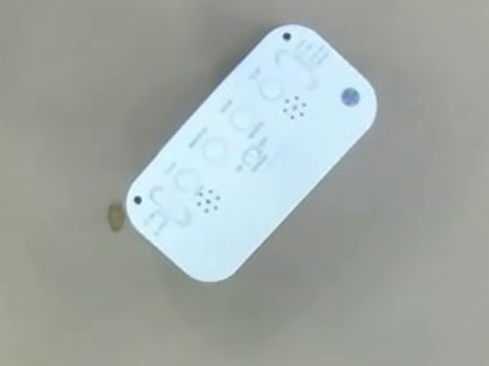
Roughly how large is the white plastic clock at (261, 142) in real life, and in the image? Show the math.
Real size ≈ 13.4 cm
Edge pixels: (161, 250), (341, 56)
Apparent size = √((341 - 161)² + (250 - 56)²) = 265 px
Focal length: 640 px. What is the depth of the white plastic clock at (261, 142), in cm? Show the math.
Depth = focal length × real size / apparent size = 640 × 13.4 / 265 = 32.4 cm
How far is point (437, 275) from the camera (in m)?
0.37
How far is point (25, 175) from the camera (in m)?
0.36
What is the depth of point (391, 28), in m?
0.34
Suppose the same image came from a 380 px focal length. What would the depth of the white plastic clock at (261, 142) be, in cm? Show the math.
Depth = focal length × real size / apparent size = 380 × 13.4 / 265 = 19.2 cm
